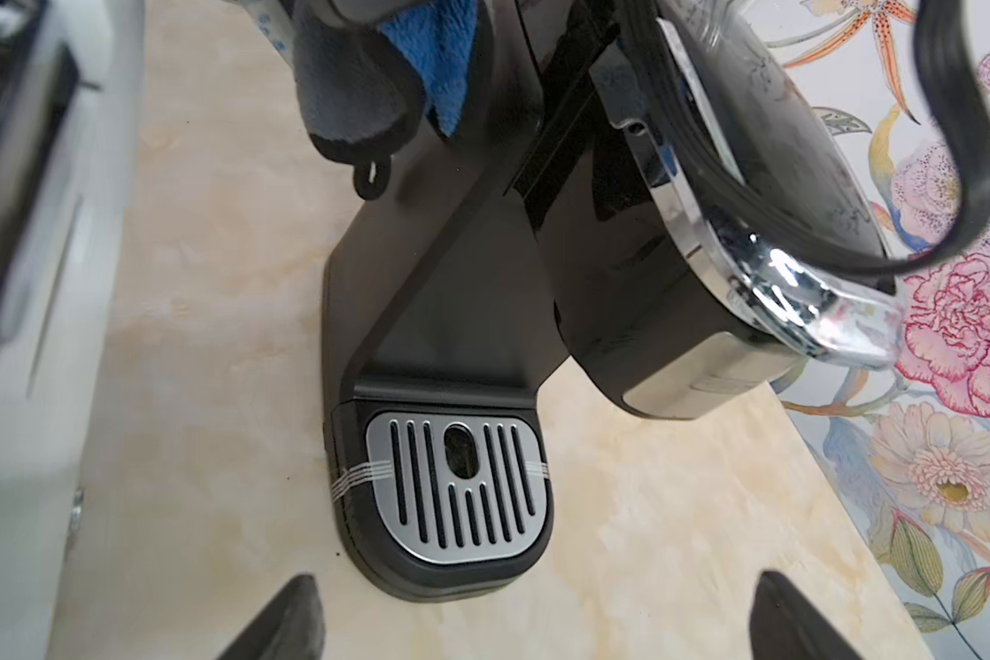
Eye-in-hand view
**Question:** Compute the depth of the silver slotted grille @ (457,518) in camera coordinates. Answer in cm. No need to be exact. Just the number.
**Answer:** 28

